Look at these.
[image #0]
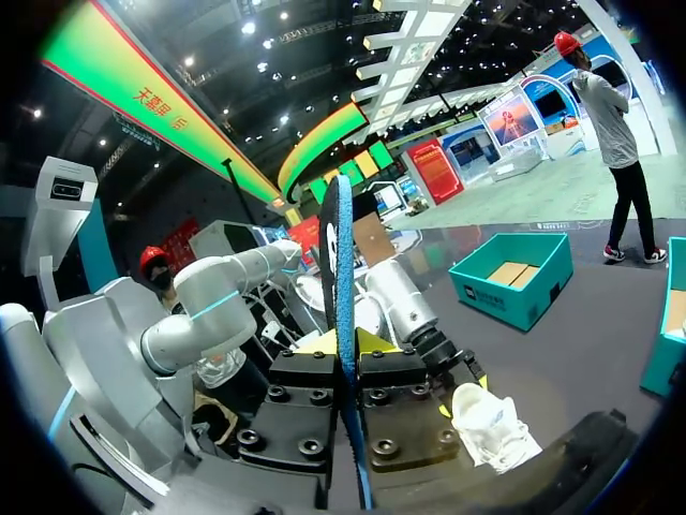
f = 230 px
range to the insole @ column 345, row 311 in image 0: 0.09 metres
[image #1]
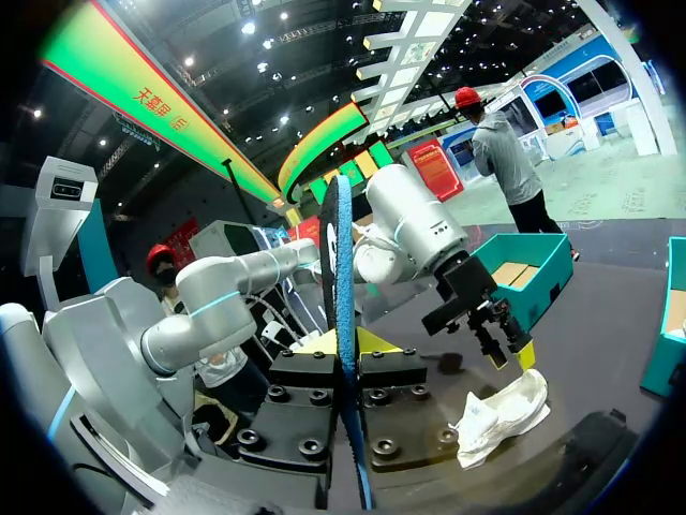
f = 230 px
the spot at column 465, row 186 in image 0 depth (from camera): 6.95 metres
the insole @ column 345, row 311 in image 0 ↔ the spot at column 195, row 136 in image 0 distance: 6.63 metres
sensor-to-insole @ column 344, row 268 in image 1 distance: 0.10 metres
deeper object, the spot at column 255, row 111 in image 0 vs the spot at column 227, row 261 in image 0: the spot at column 255, row 111 in image 0
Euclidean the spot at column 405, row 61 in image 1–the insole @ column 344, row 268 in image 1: 8.10 metres
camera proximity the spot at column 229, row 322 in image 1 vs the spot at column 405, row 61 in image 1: the spot at column 229, row 322 in image 1
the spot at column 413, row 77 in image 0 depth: 6.13 metres
